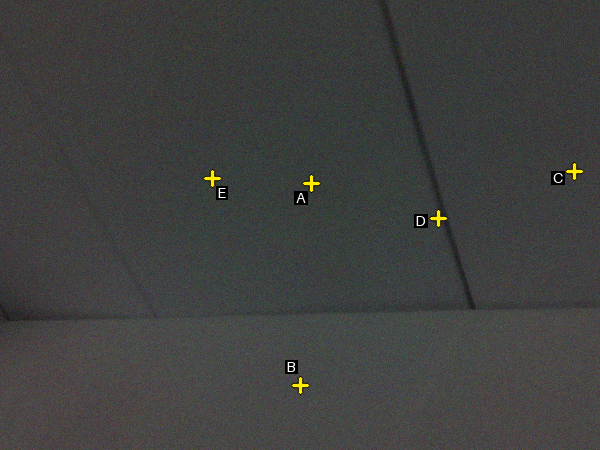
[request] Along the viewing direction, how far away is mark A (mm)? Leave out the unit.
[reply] 488
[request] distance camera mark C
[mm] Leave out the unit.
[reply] 379
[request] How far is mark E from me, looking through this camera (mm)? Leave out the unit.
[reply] 543
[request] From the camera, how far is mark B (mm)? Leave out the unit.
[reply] 489
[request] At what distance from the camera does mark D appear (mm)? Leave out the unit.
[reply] 446
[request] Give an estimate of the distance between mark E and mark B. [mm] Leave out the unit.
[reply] 208
